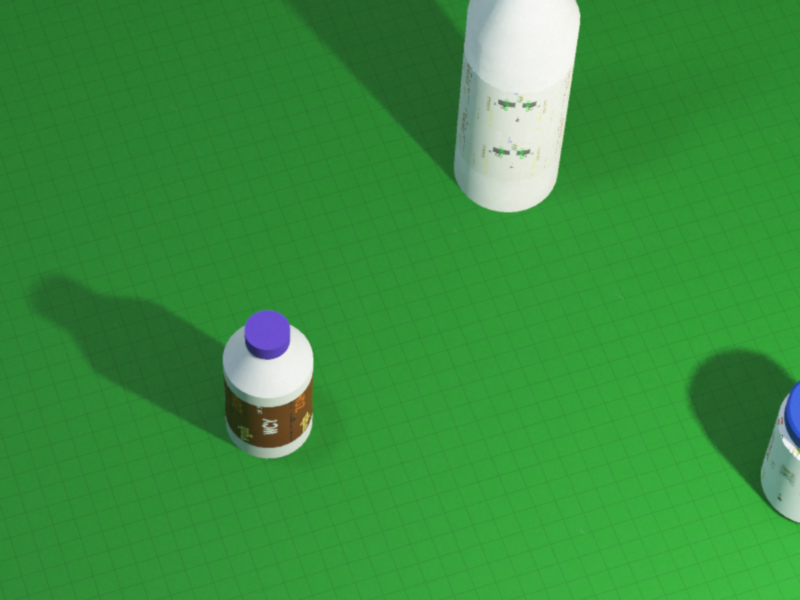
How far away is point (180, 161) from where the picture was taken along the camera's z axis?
200.8 centimetres

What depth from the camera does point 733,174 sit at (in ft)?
6.621

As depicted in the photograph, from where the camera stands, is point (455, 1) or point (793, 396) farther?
point (455, 1)

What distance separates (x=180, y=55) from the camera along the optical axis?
2.057 m

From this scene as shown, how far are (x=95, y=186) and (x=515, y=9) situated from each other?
1.196 feet

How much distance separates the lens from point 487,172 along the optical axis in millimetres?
1957

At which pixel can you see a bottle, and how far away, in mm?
(268, 386), 1809 mm

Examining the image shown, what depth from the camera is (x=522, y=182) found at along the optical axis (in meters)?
1.963

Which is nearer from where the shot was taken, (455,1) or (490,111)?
(490,111)

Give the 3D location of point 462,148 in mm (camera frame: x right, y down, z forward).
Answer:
(45, -108, 1963)

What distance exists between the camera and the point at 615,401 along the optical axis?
1.917 meters

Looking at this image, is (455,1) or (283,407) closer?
(283,407)

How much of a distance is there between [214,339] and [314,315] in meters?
0.073

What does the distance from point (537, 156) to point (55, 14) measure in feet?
1.302

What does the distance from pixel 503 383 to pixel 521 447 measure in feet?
0.169

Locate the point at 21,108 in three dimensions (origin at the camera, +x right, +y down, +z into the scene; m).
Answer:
(-0.279, -0.141, 2.028)

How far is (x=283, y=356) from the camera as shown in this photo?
71.01 inches

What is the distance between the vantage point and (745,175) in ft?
6.621
